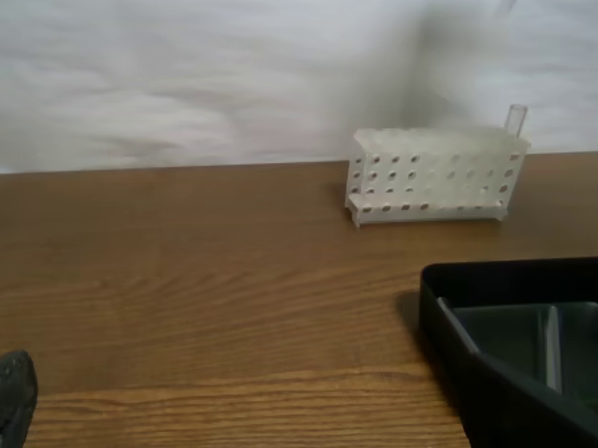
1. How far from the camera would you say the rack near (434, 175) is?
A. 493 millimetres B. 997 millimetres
A
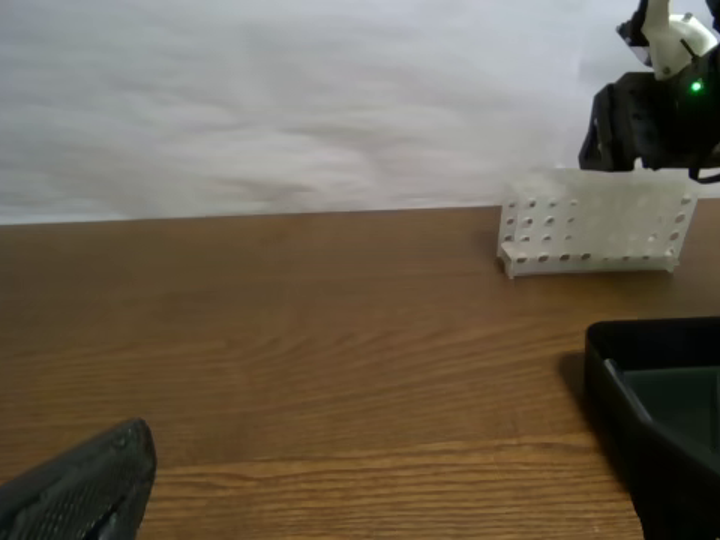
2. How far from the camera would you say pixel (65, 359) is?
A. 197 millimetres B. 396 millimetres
B
